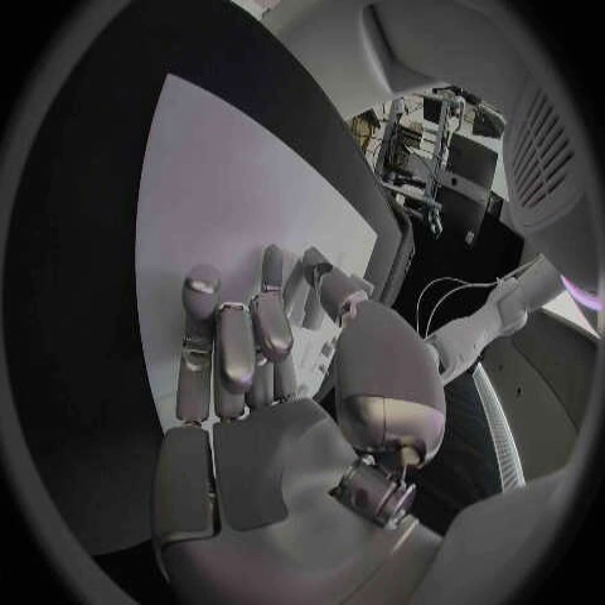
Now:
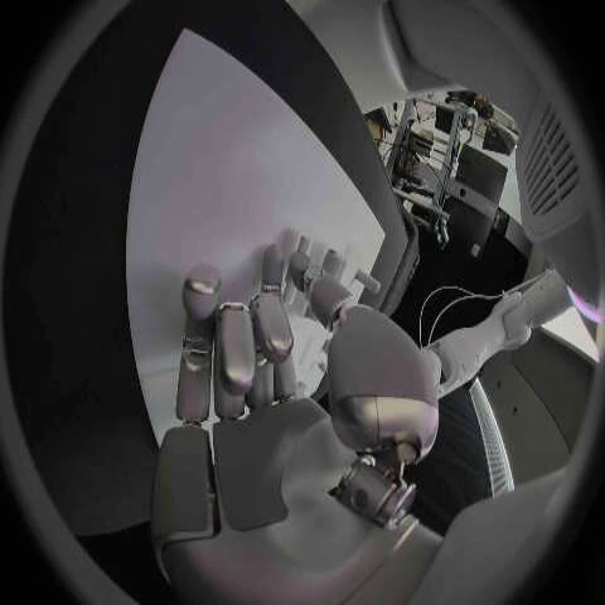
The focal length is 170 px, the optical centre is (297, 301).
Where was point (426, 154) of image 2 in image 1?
[416, 146]
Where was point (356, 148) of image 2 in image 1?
[341, 159]
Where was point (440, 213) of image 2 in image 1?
[432, 204]
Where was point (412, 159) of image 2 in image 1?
[402, 152]
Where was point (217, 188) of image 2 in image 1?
[210, 223]
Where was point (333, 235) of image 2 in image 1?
[324, 246]
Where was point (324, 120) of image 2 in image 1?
[308, 139]
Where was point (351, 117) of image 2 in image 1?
[334, 133]
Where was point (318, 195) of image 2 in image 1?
[306, 212]
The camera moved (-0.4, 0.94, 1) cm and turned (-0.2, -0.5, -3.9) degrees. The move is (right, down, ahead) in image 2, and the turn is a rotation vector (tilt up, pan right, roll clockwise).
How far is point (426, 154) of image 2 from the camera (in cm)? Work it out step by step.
Same point in image 1: (416, 146)
Lens distortion: too large to triangulate
Depth ≈ 80.8 cm
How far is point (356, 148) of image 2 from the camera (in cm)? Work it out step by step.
Same point in image 1: (341, 159)
Lens distortion: too large to triangulate
Depth ≈ 14.5 cm
